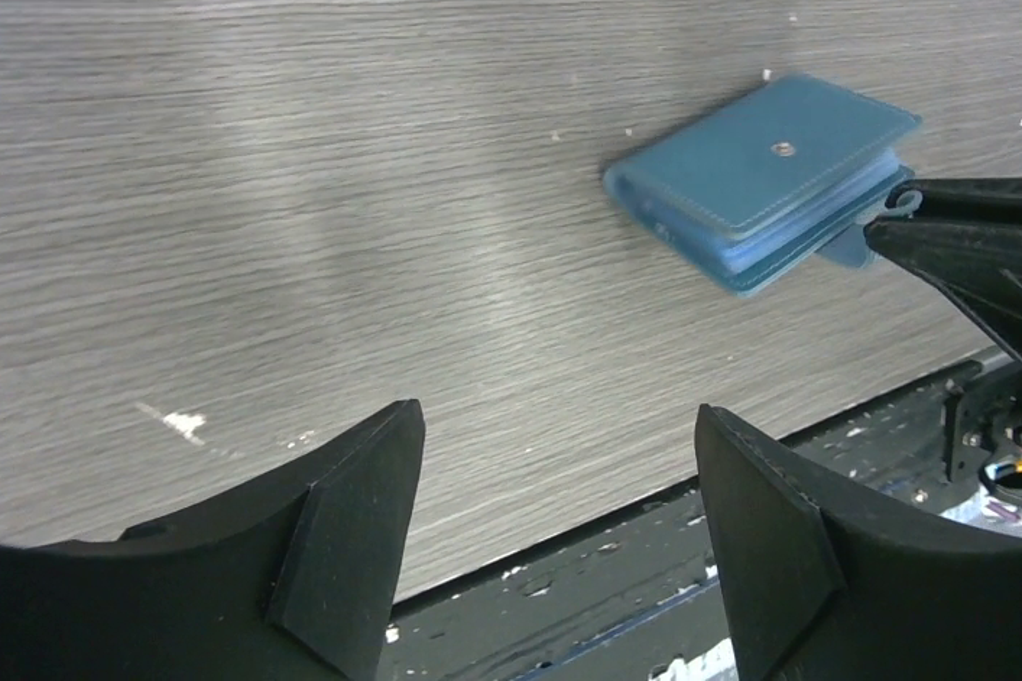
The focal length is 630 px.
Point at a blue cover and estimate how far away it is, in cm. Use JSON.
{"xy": [753, 185], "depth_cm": 22.7}
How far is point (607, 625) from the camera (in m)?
0.316
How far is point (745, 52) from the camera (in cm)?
27.9
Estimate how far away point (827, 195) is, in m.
0.222
